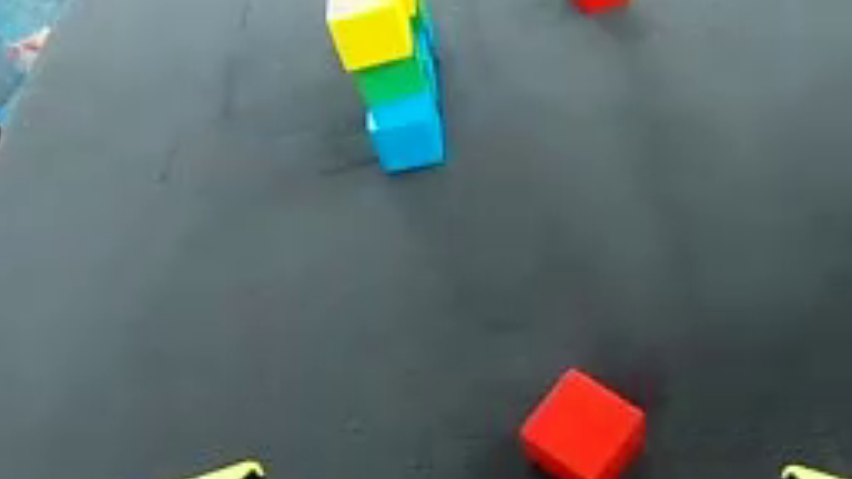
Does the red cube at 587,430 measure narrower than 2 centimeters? no
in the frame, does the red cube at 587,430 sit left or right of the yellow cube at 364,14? right
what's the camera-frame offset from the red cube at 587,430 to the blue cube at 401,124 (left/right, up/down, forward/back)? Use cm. left by 7.7 centimeters, up by 11.4 centimeters and forward by 9.4 centimeters
